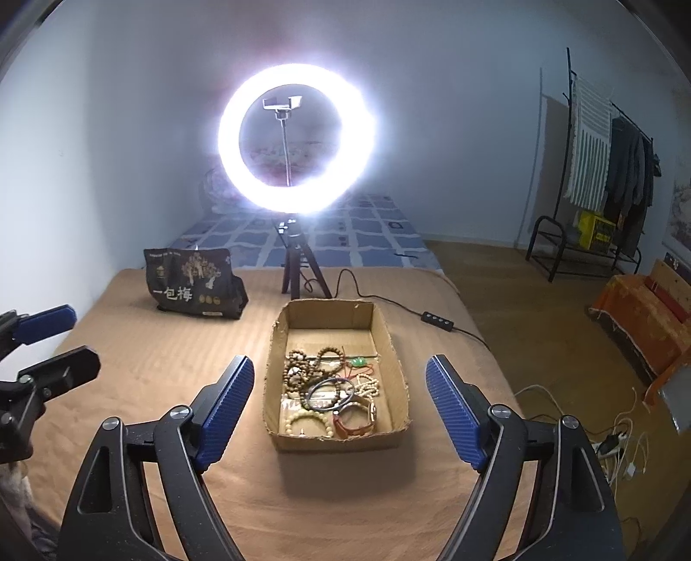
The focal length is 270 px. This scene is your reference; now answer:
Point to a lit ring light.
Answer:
[297, 138]

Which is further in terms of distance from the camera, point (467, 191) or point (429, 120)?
point (467, 191)

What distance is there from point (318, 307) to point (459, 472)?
35.7 cm

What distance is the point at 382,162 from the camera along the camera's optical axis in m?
1.551

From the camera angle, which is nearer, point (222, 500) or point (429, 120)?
point (222, 500)

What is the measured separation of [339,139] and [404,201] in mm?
1437

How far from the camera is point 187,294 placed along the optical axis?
0.495 meters

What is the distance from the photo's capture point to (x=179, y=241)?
0.924 metres

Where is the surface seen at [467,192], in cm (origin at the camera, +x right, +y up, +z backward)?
(89.5, 66.6, -164.0)

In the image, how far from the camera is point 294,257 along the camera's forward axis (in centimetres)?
48.6

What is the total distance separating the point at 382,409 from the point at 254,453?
18.6cm

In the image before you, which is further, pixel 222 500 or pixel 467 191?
pixel 467 191

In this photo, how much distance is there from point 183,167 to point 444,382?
4.112 feet

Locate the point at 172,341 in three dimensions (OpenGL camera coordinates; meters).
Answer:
(-0.328, -0.109, -0.439)

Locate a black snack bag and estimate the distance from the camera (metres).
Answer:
[197, 287], 0.490 metres

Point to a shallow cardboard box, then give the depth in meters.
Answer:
[400, 389], 0.325 meters

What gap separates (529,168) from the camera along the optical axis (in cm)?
147.9

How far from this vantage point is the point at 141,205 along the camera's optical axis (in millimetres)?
704

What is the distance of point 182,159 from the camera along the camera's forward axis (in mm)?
917

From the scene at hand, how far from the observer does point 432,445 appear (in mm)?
295
